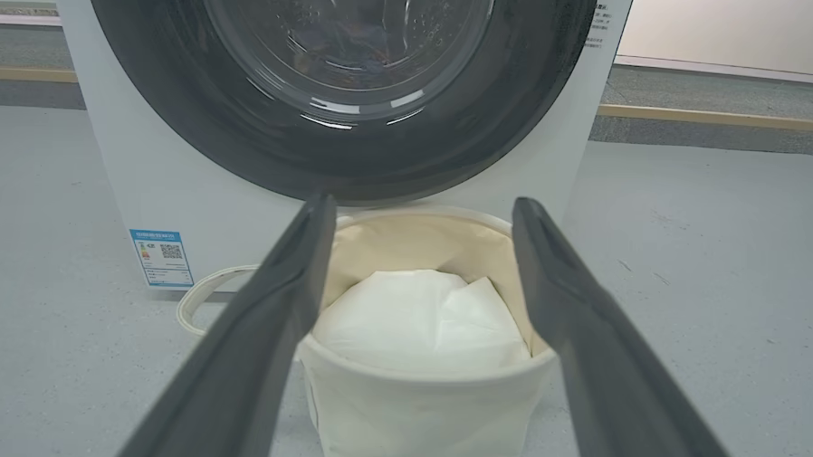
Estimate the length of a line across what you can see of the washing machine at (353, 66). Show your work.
Real span ≈ 59.2 cm
Edge pixels: (75, 66), (609, 66)
Span in the image = 609 - 75 = 534 px
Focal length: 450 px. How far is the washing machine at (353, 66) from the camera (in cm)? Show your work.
Distance from the camera = focal length × real span / span in the image = 450 × 59.2 / 534 = 49.9 cm
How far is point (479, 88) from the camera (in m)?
0.496
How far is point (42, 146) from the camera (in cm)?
106.5
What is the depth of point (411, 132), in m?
0.520
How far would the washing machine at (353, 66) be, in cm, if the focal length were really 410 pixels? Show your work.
Distance from the camera = focal length × real span / span in the image = 410 × 59.2 / 534 = 45.5 cm
